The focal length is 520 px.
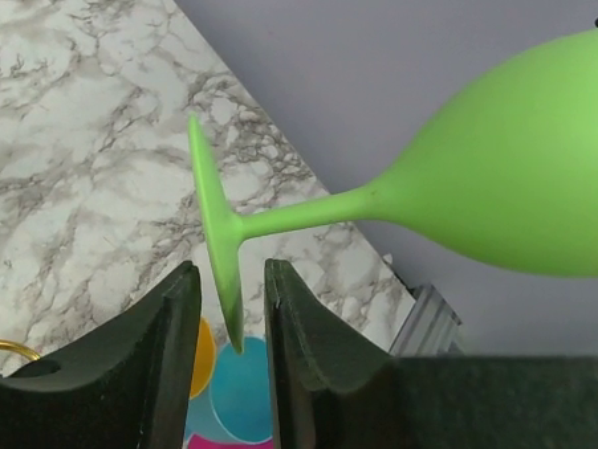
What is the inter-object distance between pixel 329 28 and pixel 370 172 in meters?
0.229

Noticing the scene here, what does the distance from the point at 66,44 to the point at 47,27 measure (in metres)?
0.032

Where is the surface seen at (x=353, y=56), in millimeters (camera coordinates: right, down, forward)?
(77, -240, 741)

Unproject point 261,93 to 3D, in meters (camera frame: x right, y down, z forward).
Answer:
(-0.062, -0.217, 0.849)

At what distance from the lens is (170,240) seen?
0.624 m

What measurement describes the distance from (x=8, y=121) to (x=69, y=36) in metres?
0.162

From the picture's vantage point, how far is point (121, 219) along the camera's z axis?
1.945ft

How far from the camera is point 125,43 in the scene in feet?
2.283

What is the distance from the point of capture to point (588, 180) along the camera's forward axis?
0.142 m

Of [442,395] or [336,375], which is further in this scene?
[336,375]

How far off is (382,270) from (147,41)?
1.650 ft

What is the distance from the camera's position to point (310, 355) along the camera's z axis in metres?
0.081

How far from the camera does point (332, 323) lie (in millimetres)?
96

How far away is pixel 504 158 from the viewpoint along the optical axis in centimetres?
14.7

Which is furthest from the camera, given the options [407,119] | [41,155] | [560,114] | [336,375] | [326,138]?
[326,138]

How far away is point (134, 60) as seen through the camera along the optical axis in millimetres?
695

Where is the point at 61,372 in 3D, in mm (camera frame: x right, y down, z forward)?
(-32, 20, 69)

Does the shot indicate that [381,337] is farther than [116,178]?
Yes

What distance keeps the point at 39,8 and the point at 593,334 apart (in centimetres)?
89.1

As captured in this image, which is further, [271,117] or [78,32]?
[271,117]

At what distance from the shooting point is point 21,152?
545 millimetres

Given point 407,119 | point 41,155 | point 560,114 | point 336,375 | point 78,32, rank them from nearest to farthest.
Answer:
point 336,375 < point 560,114 < point 41,155 < point 78,32 < point 407,119

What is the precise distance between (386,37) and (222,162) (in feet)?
0.924
